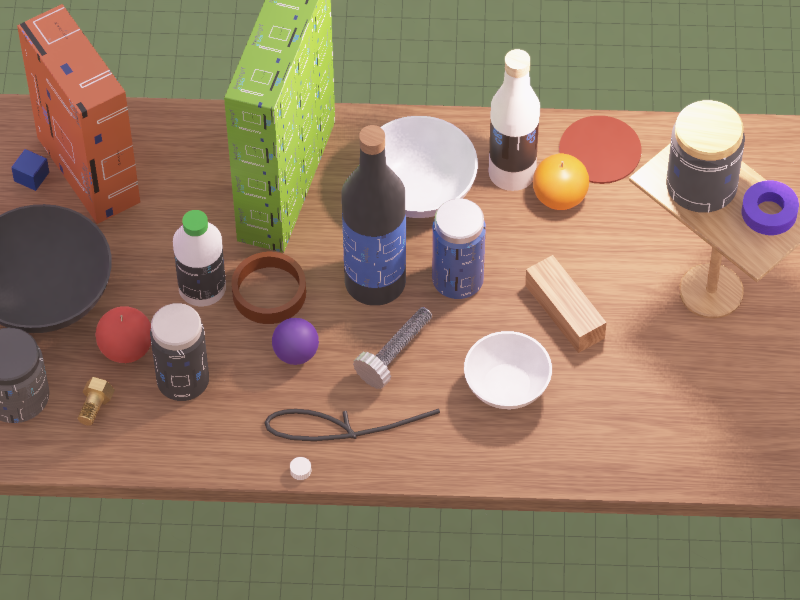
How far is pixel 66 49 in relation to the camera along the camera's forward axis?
355.9 centimetres

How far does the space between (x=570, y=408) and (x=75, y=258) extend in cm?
64.1

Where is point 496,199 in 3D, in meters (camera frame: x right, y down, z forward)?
(0.121, -0.126, 3.719)

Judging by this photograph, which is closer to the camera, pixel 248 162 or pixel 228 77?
pixel 248 162

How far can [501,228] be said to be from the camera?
145.48 inches

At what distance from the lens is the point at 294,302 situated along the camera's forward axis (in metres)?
3.61

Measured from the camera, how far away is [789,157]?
3.75 meters

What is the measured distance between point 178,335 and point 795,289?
2.529 feet

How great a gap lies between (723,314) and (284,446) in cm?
56.3

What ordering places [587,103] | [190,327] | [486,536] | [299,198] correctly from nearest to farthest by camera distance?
[190,327] → [299,198] → [486,536] → [587,103]

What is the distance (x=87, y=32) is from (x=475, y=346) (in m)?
1.57

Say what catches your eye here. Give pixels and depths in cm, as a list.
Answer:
- cube [30,169]: 370.8 cm
- jar [179,352]: 346.6 cm

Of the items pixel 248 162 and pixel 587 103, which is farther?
pixel 587 103

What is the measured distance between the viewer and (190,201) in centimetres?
372.0

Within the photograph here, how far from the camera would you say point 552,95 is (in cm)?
484.2

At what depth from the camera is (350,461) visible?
11.526 ft

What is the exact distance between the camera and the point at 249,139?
3.49 metres

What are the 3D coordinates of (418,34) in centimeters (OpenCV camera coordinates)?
(3.1, -44.1, 491.2)
